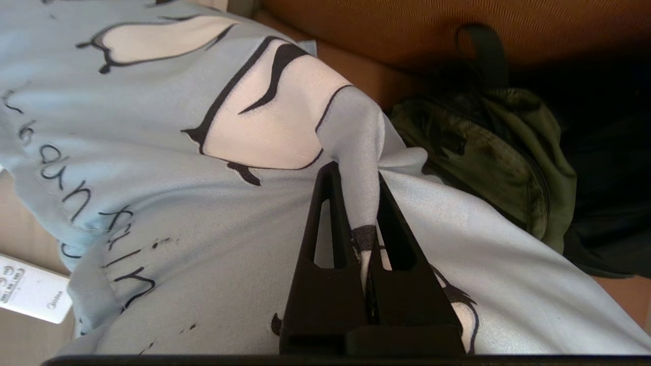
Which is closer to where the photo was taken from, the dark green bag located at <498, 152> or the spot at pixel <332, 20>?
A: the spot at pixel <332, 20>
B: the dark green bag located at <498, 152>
B: the dark green bag located at <498, 152>
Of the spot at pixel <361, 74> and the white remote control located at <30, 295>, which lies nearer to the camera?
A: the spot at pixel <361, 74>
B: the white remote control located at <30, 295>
B: the white remote control located at <30, 295>
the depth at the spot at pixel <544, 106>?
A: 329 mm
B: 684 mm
A: 329 mm
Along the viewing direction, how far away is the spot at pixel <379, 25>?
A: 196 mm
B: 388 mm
B: 388 mm
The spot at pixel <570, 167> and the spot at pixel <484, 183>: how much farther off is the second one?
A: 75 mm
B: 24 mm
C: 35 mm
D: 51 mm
A: 75 mm
